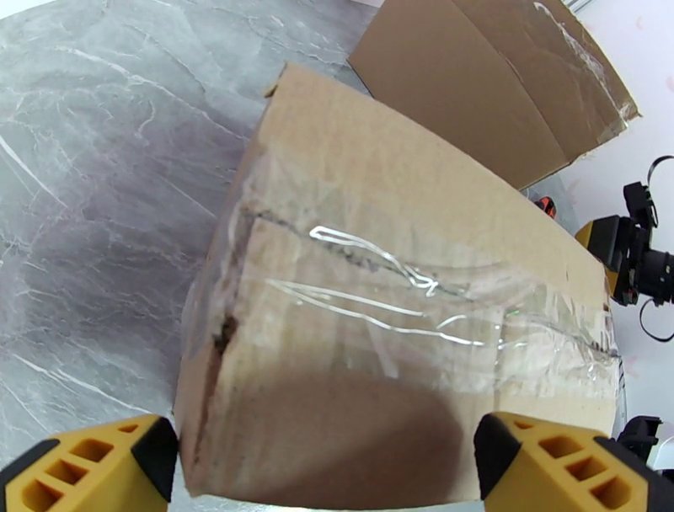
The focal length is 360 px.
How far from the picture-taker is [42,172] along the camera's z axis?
0.194 metres

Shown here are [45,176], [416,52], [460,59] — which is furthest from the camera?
[416,52]

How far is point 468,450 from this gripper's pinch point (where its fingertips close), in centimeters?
4.7

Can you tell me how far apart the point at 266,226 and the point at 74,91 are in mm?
285

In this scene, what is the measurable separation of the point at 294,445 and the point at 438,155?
11.1cm

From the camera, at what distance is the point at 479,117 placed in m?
0.271

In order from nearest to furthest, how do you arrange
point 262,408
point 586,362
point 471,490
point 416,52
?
point 262,408 < point 471,490 < point 586,362 < point 416,52

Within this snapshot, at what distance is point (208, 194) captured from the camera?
0.830 feet

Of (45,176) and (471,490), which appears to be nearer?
(471,490)

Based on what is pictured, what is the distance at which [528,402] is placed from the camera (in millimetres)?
118

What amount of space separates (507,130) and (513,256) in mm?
178

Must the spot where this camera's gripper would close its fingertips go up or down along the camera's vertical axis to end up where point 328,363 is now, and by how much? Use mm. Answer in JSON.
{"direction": "up", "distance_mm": 24}

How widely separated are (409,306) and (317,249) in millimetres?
32

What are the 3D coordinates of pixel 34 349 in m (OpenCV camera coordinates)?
(-0.195, 0.057, 0.164)

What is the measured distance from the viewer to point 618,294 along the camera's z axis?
0.320 m

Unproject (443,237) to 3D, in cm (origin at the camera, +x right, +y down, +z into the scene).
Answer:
(3.9, -0.9, 11.6)

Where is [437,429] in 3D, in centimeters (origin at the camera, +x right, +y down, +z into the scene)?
(3.3, 5.1, 9.6)

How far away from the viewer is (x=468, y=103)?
0.894 ft

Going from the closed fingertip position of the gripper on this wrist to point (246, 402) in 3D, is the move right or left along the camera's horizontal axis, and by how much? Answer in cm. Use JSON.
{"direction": "left", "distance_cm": 2.1}

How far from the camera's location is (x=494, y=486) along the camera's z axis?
0.246ft

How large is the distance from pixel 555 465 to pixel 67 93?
377 millimetres

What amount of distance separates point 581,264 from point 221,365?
0.651ft

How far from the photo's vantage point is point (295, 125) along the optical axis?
100 mm

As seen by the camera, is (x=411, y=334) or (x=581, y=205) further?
(x=581, y=205)

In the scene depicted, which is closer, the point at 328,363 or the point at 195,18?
the point at 328,363

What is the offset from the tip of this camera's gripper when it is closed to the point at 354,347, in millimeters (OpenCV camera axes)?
(4, -27, 0)

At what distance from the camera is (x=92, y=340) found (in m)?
0.187
